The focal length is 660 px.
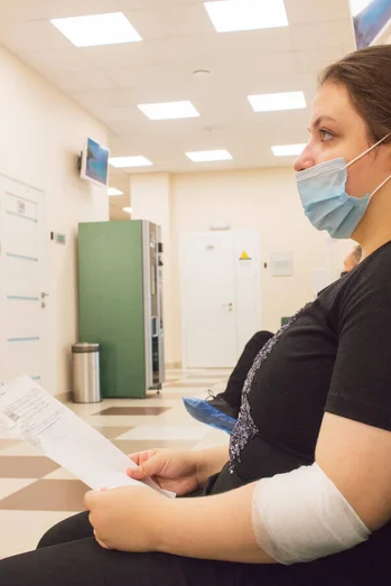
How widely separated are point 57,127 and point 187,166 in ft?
12.5

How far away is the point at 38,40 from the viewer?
559 centimetres

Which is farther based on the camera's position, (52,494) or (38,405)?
(52,494)

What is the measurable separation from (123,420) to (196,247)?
5.99 metres

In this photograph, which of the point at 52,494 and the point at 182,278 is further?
the point at 182,278

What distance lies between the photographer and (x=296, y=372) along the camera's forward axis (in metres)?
0.80

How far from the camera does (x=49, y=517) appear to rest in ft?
8.33

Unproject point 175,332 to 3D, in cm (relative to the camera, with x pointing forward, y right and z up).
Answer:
(1080, -33, -64)

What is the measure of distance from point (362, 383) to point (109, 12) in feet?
16.7

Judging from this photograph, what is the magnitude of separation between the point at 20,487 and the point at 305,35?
4438 millimetres

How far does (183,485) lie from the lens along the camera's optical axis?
108 centimetres

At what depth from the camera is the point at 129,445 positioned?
3.93 meters

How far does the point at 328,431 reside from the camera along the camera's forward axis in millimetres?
690

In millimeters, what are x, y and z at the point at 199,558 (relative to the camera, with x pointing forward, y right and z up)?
(754, 5, -305)

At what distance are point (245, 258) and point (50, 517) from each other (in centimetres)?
831

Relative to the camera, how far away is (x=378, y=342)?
2.23 feet

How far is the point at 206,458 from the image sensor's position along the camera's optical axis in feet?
3.63

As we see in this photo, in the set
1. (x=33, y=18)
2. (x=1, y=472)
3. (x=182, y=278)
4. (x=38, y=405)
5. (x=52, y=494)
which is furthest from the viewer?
(x=182, y=278)

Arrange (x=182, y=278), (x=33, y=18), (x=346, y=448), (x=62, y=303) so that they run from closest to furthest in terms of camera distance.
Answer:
(x=346, y=448) → (x=33, y=18) → (x=62, y=303) → (x=182, y=278)

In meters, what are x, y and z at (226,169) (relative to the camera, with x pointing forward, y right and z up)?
(10.64, 0.51, 1.98)

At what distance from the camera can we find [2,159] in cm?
558

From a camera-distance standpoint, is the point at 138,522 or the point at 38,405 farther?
the point at 38,405

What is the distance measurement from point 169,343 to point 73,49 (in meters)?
5.83
